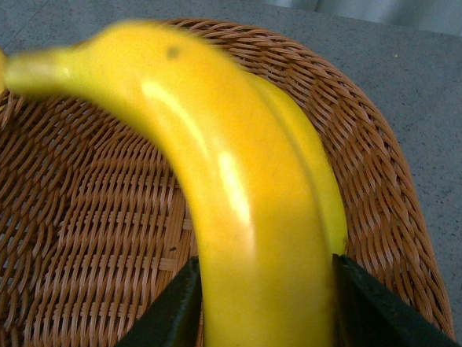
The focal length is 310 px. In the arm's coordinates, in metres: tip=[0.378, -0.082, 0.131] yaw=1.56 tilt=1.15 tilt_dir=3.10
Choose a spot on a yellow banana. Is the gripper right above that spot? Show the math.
Yellow banana: at (246, 204)
Going straight down, the gripper lands at: (255, 262)
Gap right in the image ≈ -0.006 m
Gap up in the image ≈ 0.006 m
Image right, in the arm's axes = (cos(yaw), sin(yaw)) = (cos(1.56), sin(1.56)) = (0.011, 1.000)
Image up, in the arm's axes = (-sin(yaw), cos(yaw)) = (-1.000, 0.011)
Move = gap right * image right + gap up * image up = -0.006 * (0.011, 1.000) + 0.006 * (-1.000, 0.011) = (-0.006, -0.006) m
Goal = tip + move = (0.378, -0.082) + (-0.006, -0.006) = (0.372, -0.088) m
Length of the move = sqrt((-0.006)^2 + (-0.006)^2) = 0.008 m
Lined up (within 0.02 m)? 0.008 < 0.02, so yes
